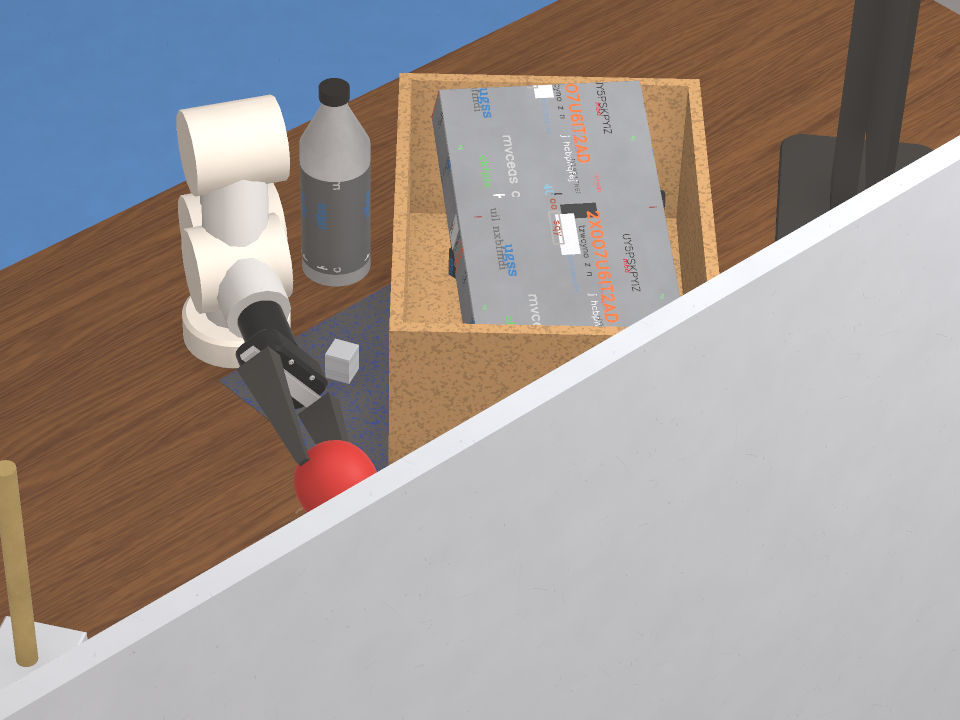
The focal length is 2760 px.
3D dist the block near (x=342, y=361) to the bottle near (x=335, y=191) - 17 cm.
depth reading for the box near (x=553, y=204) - 261 cm.
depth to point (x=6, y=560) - 227 cm.
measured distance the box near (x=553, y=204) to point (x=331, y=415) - 31 cm.
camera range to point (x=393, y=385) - 250 cm.
